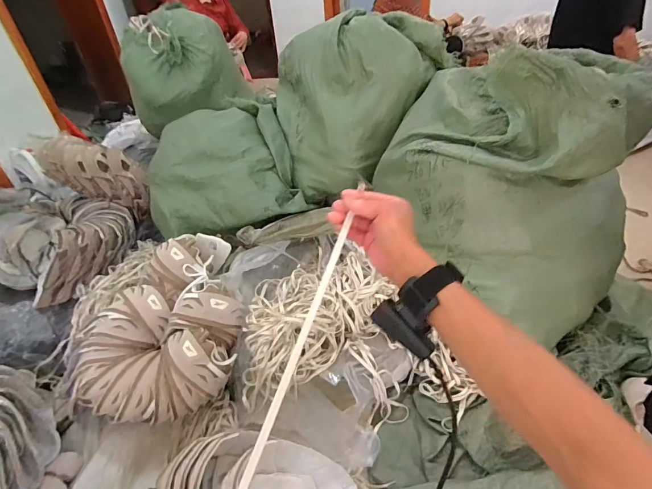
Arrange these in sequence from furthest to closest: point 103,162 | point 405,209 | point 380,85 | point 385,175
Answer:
point 103,162 > point 380,85 > point 385,175 > point 405,209

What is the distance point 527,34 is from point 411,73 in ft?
5.775

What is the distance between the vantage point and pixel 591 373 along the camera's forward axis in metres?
0.753

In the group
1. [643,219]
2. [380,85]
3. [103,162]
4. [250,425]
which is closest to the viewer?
[250,425]

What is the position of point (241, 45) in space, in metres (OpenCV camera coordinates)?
(-0.559, -1.321, 2.371)

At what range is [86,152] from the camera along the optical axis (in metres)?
1.134

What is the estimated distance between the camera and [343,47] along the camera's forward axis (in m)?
1.015

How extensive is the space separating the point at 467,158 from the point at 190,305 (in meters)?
0.670

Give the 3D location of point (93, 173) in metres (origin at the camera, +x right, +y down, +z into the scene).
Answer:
(-0.749, -0.230, 1.154)

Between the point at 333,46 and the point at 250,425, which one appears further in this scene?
the point at 333,46

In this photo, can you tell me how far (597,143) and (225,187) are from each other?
0.905 meters

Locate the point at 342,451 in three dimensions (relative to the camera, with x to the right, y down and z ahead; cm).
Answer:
(3.5, 45.1, 77.8)

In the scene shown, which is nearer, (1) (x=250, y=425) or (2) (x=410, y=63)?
(1) (x=250, y=425)

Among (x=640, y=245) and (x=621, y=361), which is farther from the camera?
(x=640, y=245)

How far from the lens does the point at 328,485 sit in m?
0.669

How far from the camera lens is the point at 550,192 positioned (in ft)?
2.572

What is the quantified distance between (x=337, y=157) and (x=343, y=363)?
1.932ft

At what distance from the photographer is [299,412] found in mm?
788

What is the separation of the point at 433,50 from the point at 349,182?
1.474ft

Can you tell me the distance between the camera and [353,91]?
102.6cm

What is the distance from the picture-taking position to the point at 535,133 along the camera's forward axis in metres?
0.752

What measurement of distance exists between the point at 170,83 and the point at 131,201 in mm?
435

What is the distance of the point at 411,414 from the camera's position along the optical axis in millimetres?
844
